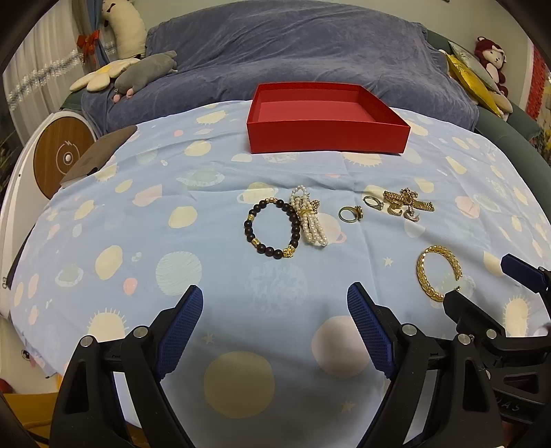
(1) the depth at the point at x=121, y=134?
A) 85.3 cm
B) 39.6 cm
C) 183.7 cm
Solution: B
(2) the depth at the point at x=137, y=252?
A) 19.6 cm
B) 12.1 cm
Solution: A
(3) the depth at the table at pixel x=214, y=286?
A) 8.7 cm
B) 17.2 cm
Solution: B
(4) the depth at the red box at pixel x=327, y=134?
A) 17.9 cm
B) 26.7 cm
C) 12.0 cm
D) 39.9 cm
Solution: B
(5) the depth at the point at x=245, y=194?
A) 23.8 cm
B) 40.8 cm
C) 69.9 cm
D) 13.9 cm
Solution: A
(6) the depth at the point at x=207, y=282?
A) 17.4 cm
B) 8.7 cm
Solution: A
